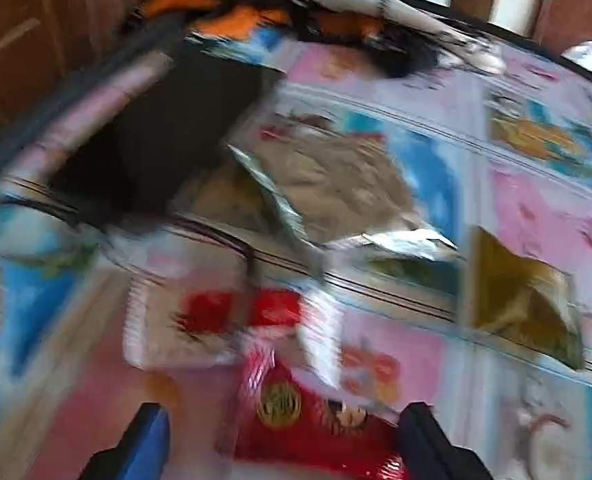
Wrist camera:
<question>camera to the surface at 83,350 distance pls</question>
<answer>Depth: 13.8 cm.</answer>
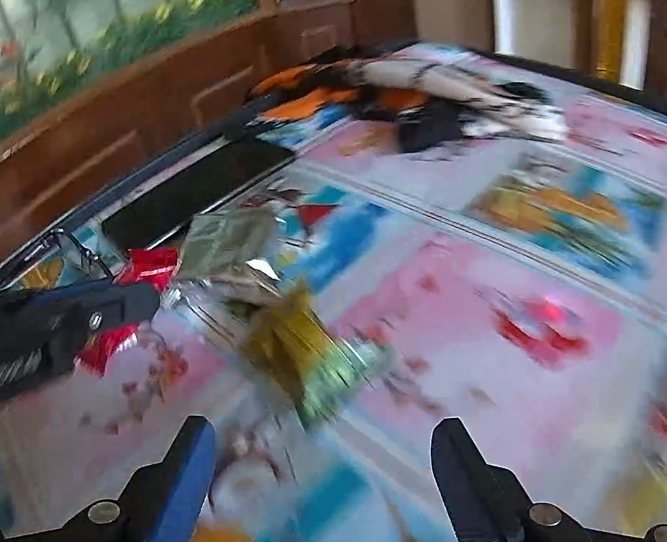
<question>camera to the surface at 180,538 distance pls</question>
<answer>Depth: 7.8 cm.</answer>
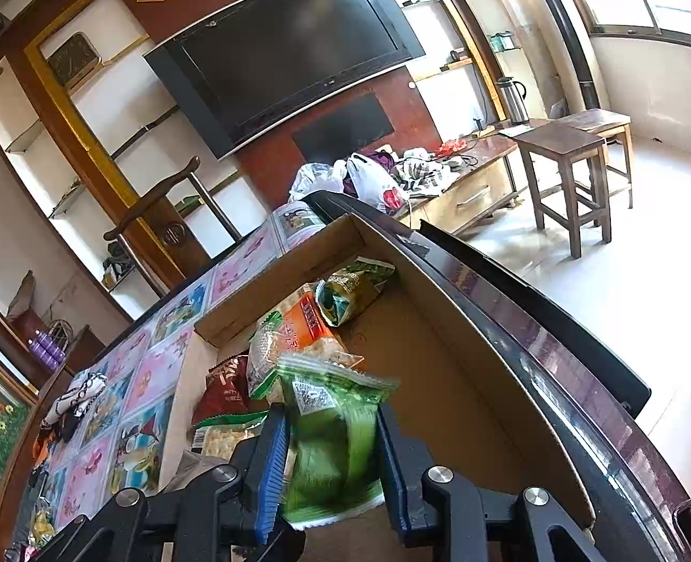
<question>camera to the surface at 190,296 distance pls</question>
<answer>Depth: 54.7 cm.</answer>
